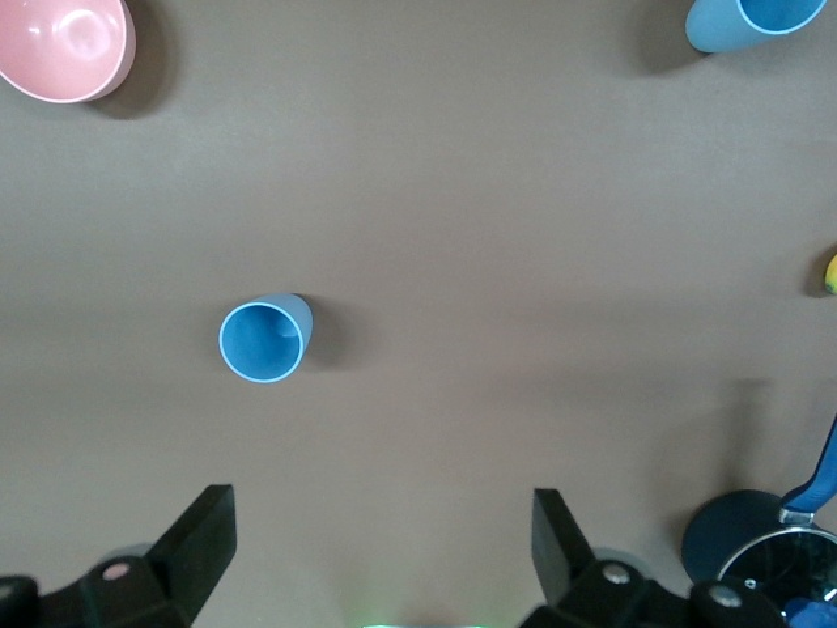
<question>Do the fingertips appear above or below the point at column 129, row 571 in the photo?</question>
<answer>above</answer>
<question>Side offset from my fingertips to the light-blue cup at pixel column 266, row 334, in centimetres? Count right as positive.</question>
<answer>-15.5</answer>
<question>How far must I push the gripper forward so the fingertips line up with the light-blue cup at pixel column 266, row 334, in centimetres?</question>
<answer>39.2</answer>
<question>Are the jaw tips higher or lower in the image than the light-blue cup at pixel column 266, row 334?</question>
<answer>lower</answer>
